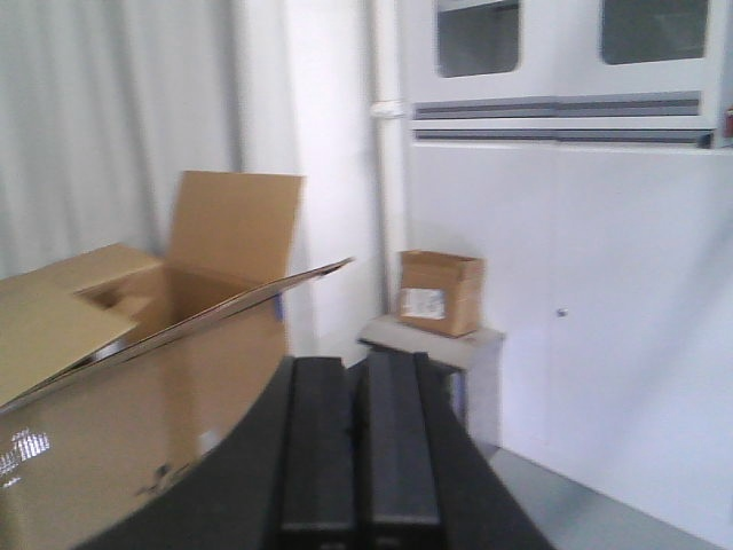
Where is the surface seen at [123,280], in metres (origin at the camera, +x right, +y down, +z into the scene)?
(-0.500, 0.065, 1.235)

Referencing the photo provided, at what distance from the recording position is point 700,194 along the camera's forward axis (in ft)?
3.539

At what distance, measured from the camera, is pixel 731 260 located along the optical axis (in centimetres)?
107.0

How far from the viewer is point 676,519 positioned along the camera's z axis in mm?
1285

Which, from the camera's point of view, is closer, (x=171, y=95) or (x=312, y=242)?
(x=171, y=95)

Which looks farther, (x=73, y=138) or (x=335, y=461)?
(x=73, y=138)

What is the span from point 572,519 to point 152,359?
1059 mm

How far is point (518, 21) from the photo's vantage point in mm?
1253

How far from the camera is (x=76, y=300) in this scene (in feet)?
3.293

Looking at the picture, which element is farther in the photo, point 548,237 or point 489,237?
point 489,237

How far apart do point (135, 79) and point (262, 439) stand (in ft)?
4.580

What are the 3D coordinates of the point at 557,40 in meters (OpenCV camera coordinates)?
(0.429, -0.441, 1.201)

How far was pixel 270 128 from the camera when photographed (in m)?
1.595

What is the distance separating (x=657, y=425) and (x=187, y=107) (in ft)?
4.344

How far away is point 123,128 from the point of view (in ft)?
4.495

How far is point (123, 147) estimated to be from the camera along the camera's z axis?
4.528ft

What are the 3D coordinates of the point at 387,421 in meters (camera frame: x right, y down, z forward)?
(0.005, 0.027, 0.091)

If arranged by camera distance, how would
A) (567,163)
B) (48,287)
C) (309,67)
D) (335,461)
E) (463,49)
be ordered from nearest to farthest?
1. (335,461)
2. (48,287)
3. (567,163)
4. (463,49)
5. (309,67)

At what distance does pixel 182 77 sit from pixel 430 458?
145.1 cm

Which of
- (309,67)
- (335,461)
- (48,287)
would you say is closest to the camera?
(335,461)

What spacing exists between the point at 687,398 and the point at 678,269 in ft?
0.921

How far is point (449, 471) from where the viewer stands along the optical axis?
0.080 meters

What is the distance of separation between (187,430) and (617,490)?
105.4 cm
